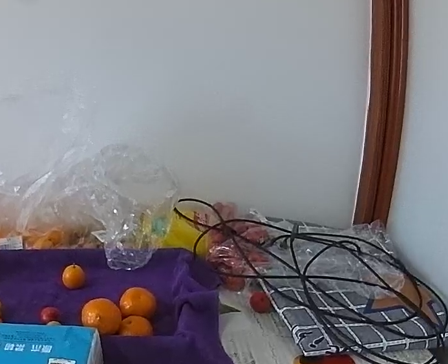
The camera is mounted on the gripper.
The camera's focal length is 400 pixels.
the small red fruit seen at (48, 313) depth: 42.7 cm
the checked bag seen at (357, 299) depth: 52.3 cm
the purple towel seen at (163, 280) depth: 54.4 cm
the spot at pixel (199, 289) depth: 47.6 cm
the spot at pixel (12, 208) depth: 54.4 cm
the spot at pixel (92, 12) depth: 60.7 cm
